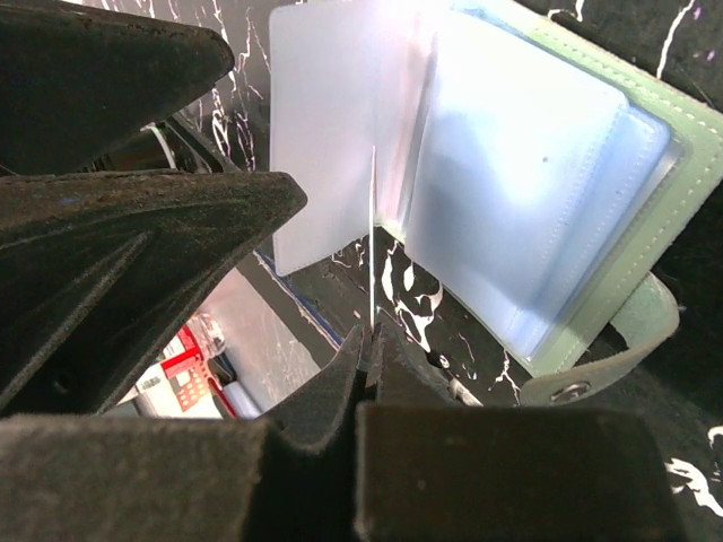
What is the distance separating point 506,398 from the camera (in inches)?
7.76

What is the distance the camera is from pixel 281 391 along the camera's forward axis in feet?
1.772

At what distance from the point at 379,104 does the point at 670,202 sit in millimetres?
99

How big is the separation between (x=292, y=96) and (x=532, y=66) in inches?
2.79

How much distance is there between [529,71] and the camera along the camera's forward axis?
12.4cm

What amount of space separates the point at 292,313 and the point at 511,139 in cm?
27.8

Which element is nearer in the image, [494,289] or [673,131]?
[673,131]

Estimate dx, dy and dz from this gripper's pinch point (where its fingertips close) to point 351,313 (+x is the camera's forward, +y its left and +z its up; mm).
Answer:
(150, 9, -7)

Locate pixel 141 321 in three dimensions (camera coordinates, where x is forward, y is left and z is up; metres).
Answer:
(0.125, 0.054, -0.012)

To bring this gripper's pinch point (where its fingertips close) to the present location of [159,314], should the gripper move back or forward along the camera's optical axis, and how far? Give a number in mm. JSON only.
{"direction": "back", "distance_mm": 25}

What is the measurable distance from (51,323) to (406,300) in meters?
0.155

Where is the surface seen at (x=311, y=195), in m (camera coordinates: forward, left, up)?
(0.182, 0.018, 0.027)

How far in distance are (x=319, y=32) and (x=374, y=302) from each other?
0.146 metres

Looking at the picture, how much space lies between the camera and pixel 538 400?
108 millimetres

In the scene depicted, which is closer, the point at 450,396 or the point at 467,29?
the point at 467,29

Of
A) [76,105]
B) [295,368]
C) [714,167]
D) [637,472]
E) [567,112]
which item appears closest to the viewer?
[637,472]

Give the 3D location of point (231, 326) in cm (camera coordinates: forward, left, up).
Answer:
(62.6, 16.2, -7.0)

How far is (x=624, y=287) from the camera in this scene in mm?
126

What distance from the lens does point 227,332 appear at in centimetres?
66.2

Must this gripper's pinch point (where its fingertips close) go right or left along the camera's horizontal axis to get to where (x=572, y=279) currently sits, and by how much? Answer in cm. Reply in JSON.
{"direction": "right", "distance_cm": 5.7}

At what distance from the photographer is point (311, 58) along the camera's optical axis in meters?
0.146

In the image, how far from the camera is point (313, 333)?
36.4 cm

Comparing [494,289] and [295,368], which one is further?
[295,368]

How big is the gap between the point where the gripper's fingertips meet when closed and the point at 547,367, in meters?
0.061

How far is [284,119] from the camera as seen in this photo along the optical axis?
155 millimetres

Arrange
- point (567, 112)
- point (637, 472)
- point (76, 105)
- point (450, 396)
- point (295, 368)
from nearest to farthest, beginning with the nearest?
point (637, 472) < point (567, 112) < point (76, 105) < point (450, 396) < point (295, 368)

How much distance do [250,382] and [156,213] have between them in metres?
0.607
